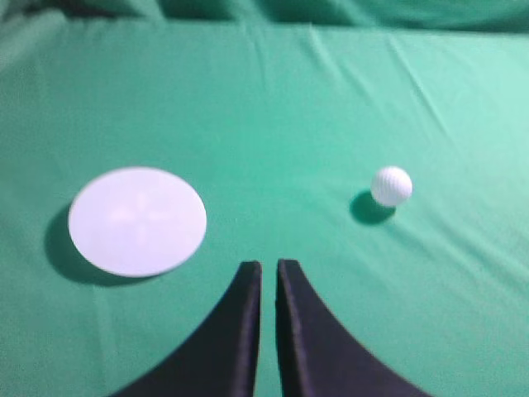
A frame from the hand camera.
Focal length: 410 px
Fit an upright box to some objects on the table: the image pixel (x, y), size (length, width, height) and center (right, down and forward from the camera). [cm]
- white ball: [391, 186]; [3.6, 3.2, 3.9]; [12.6, -0.5, 41.3] cm

